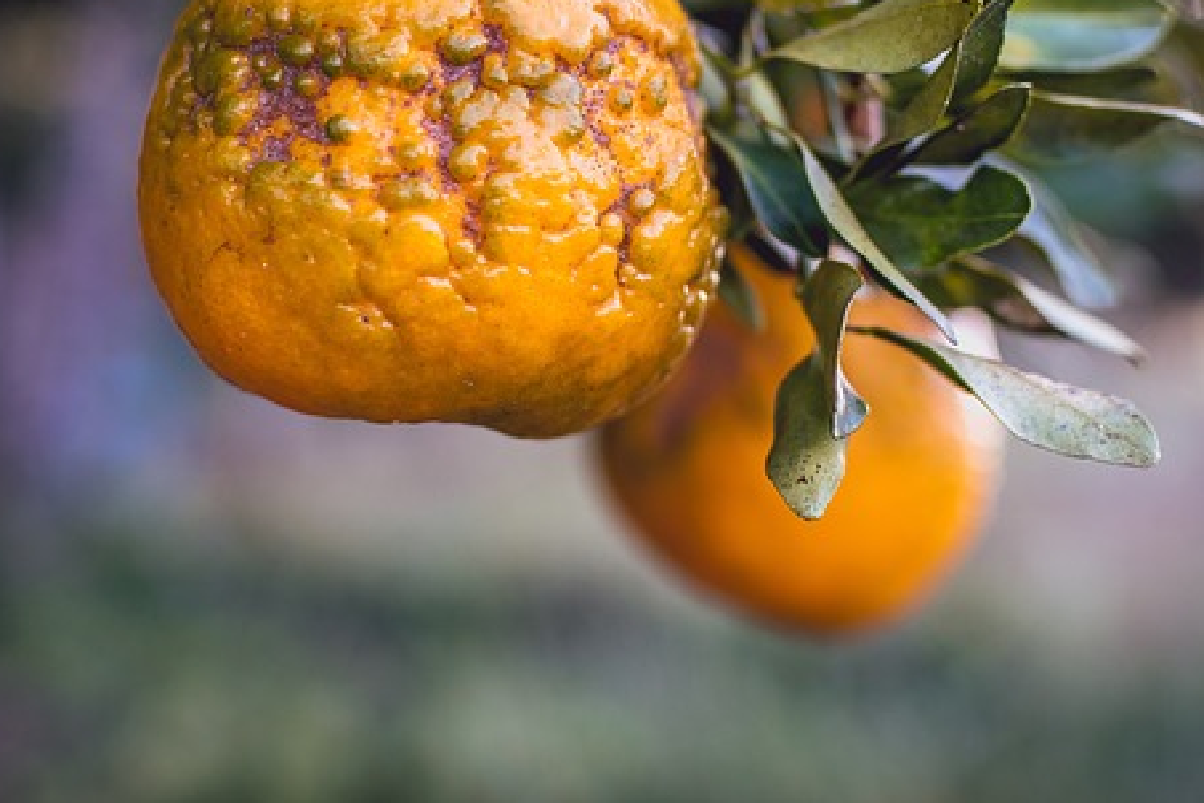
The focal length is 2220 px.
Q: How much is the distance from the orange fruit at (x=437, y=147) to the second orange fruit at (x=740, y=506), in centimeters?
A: 15.3 cm.
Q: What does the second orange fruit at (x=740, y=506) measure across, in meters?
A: 0.061 m.
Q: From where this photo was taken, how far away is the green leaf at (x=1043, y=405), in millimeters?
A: 270 mm.
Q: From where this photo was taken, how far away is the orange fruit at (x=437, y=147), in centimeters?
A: 26.3 cm.
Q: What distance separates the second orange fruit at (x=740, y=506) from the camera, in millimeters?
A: 397 mm.
